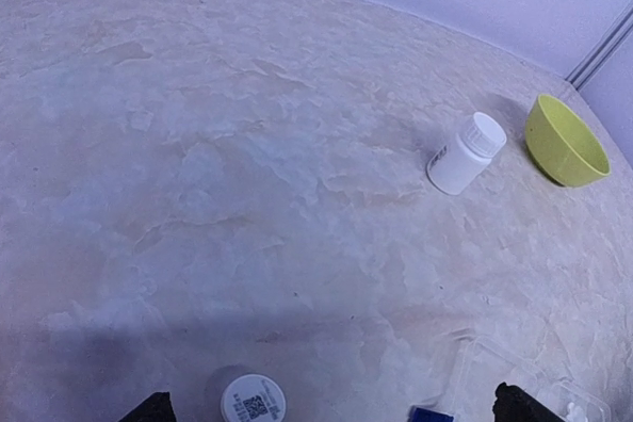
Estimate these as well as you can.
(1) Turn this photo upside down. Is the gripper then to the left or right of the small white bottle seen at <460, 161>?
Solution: right
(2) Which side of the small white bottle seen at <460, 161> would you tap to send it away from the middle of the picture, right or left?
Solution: left
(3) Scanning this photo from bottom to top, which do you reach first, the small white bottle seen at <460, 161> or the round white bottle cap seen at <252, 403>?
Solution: the round white bottle cap
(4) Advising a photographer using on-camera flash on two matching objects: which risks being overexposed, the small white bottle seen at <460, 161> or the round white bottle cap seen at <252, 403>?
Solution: the round white bottle cap
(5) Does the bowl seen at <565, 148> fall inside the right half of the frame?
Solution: yes
